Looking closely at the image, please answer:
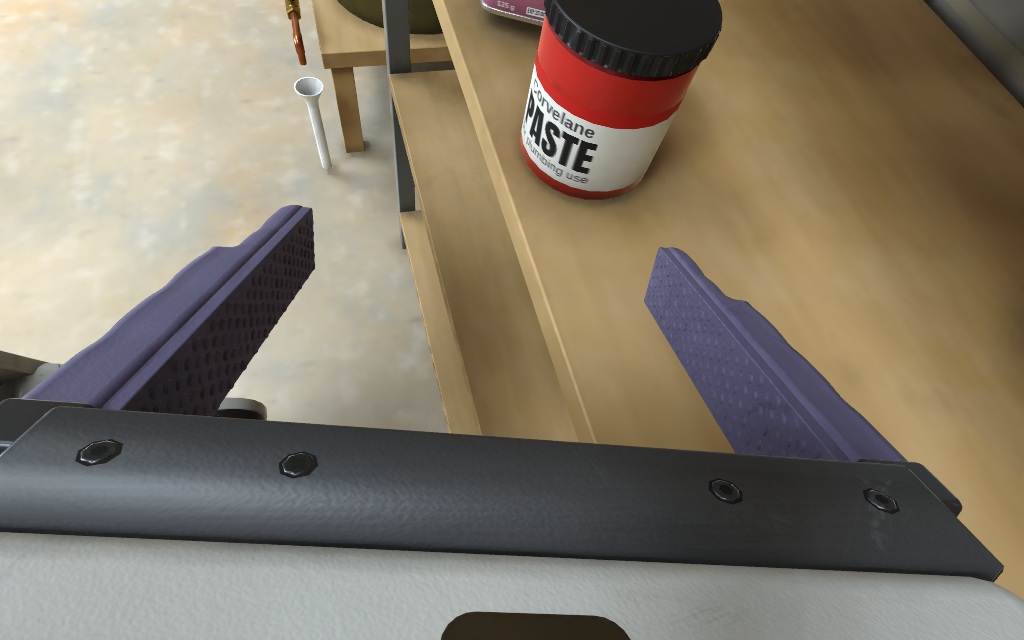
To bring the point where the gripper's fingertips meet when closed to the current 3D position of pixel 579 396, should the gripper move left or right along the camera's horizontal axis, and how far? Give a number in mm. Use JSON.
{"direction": "right", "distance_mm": 45}

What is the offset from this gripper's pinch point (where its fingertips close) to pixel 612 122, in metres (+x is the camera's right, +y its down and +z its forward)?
(0.064, -0.084, 0.089)

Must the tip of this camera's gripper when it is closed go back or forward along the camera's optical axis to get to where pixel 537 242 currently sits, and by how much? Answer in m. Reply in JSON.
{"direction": "forward", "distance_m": 0.127}

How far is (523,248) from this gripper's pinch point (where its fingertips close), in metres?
0.134

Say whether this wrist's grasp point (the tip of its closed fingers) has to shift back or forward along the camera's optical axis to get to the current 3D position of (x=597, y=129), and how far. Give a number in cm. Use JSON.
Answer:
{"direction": "forward", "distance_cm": 9.4}

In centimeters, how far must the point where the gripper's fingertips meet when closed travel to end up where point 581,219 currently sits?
15.5

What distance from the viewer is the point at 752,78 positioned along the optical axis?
0.439m

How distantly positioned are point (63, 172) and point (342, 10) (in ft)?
2.634

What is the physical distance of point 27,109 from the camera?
141.2cm

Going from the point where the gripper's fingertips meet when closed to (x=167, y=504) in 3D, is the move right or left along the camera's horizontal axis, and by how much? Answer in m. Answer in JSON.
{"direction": "left", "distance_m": 0.030}

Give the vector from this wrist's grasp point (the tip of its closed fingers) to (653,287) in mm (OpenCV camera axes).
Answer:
(64, 12, 1)

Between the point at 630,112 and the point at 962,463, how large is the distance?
0.270 metres

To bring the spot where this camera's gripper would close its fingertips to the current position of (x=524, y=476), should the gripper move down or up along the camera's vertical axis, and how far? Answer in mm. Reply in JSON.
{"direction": "down", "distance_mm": 45}

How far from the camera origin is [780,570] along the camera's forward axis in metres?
0.066

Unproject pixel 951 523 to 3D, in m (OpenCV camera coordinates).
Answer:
(0.063, 0.029, 0.077)

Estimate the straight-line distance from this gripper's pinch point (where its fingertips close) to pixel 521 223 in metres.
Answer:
0.138

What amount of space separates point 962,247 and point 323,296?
118.0 cm

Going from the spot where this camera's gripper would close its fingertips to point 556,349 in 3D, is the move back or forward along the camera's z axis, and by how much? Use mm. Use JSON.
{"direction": "forward", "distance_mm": 104}

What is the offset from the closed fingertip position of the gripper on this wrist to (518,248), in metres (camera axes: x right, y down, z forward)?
(0.013, -0.022, 0.142)

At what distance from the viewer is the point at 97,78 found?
1492mm
